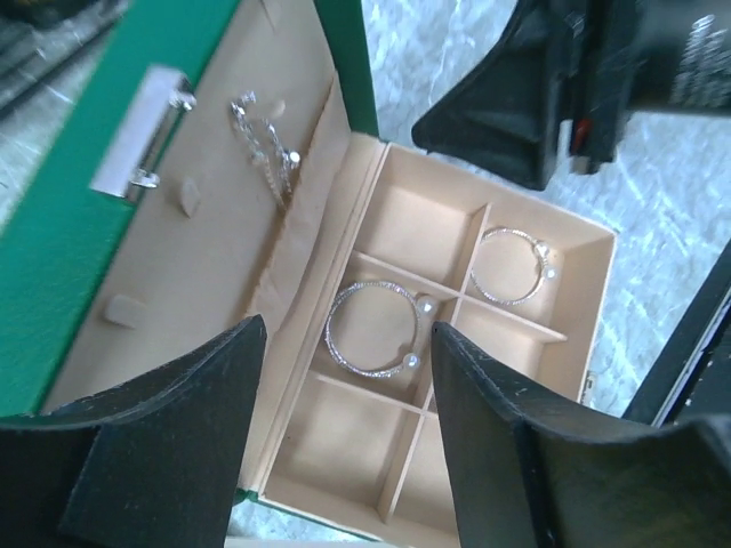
Q1. Given the surface at 472,161 and the surface at 109,216, return the one closer to the camera. Use a full sentence.
A1. Comparing the surface at 472,161 and the surface at 109,216, the smaller distance from the camera belongs to the surface at 109,216.

Q2. depth of the lid at 206,227
Use a full sentence.
A2. From the viewpoint of this photo, the lid at 206,227 is 0.160 m away.

Q3. Please verify whether the lens is less than 0.1 m from the box at 344,457.
A3. nope

Q4. Can you tell how far the surface at 119,518 is from the camera? Tell me briefly.
A4. The scene depth at the surface at 119,518 is 0.068 m.

Q5. Given 0.7 m, is the surface at 403,363 nearer the camera than that?
A5. yep

Q6. Distance of the surface at 679,372 from the lens? Use a full sentence.
A6. Measured from the camera, the surface at 679,372 is 0.348 m away.

Q7. Say how far the lid at 206,227 is from the box at 344,457. Reply in plain English.
A7. Straight-line distance, the lid at 206,227 to the box at 344,457: 0.202 m.

